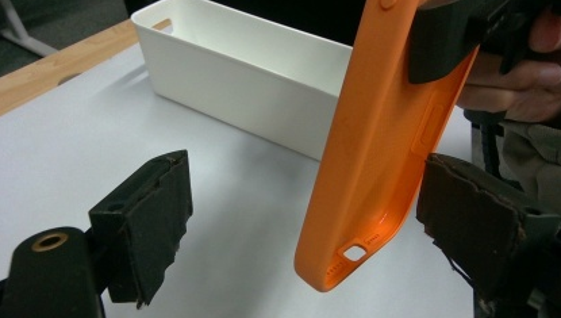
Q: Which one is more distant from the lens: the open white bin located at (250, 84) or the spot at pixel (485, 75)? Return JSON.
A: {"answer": "open white bin located at (250, 84)"}
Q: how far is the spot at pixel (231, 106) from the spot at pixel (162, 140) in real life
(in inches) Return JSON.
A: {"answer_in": 3.3}
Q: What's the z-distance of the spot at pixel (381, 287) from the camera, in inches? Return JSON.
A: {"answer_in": 9.8}
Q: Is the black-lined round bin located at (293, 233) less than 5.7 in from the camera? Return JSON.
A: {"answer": null}
